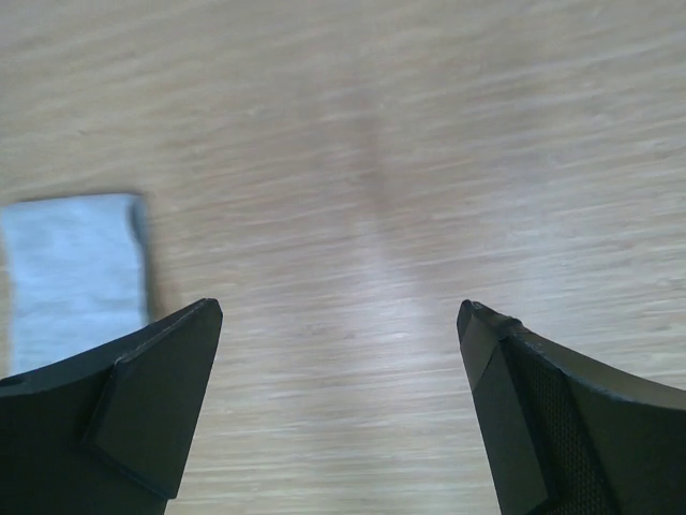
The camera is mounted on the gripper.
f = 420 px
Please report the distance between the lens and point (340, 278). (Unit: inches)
13.5 in.
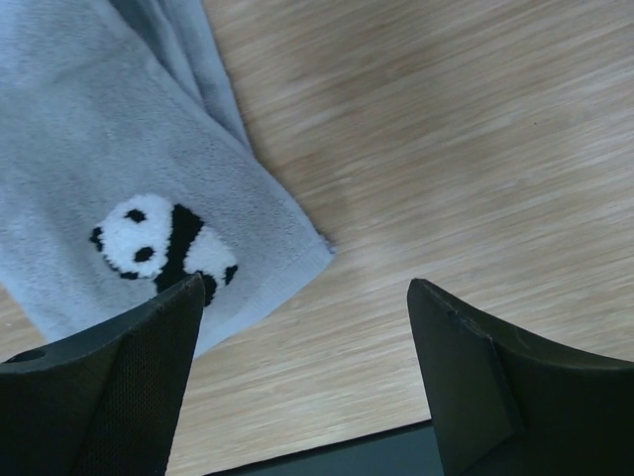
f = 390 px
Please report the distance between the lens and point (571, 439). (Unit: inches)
2.5 in.
